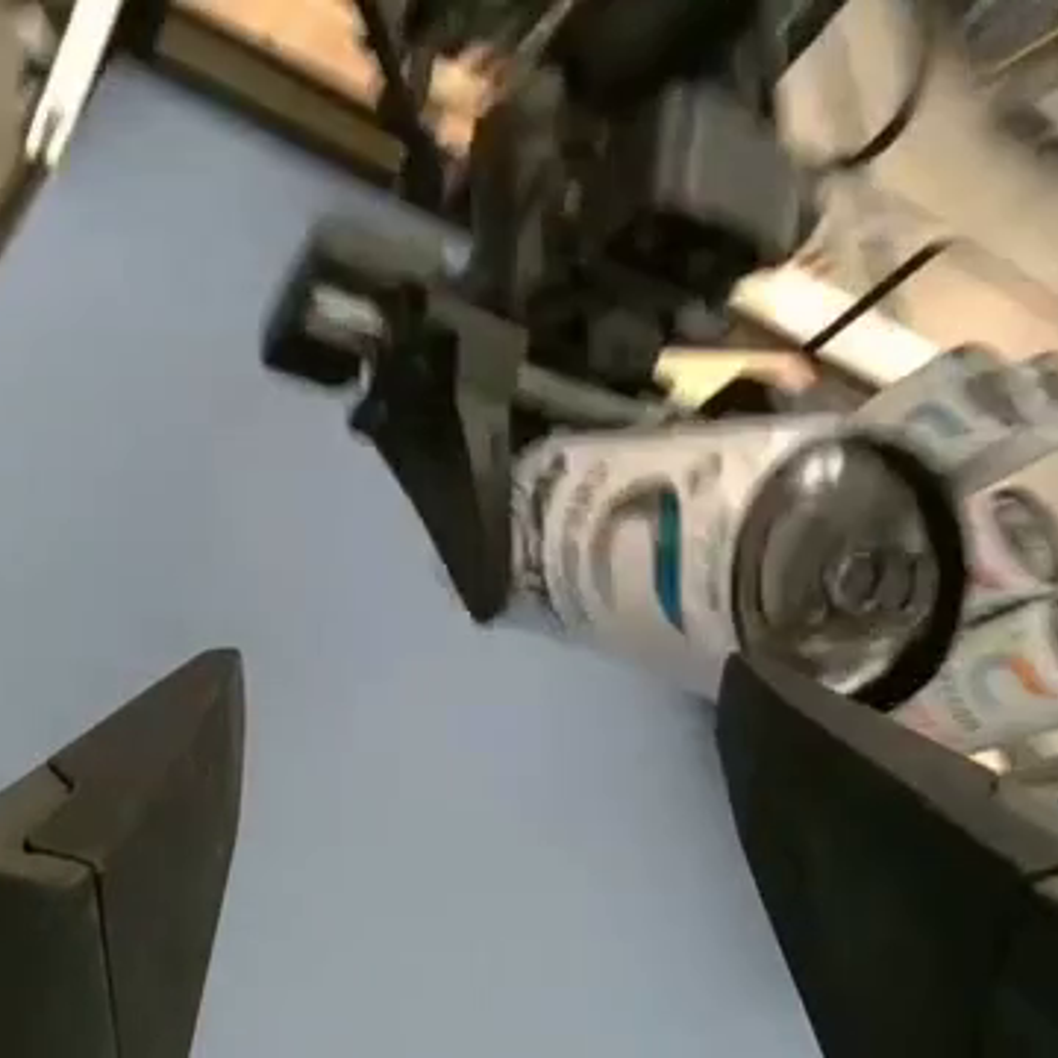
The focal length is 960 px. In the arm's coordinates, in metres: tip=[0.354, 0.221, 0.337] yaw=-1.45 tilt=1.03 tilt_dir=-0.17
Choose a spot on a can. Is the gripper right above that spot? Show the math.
Can: at (730, 539)
Where the gripper would land: (73, 1032)
Offset right in the picture ~ 0.061 m
Offset up in the picture ~ 0.051 m
Picture right, in the arm's axes = (cos(yaw), sin(yaw)) = (cos(-1.45), sin(-1.45)) = (0.121, -0.993)
Picture up, in the arm's axes = (-sin(yaw), cos(yaw)) = (0.993, 0.121)
Move = offset right * picture right + offset up * picture up = 0.061 * (0.121, -0.993) + 0.051 * (0.993, 0.121) = (0.058, -0.054) m
Target = tip + move = (0.354, 0.221) + (0.058, -0.054) = (0.412, 0.167) m
Length of the move = sqrt(0.058**2 + (-0.054)**2) = 0.079 m
Lined up (within 0.02 m)? 0.079 >= 0.02, so no
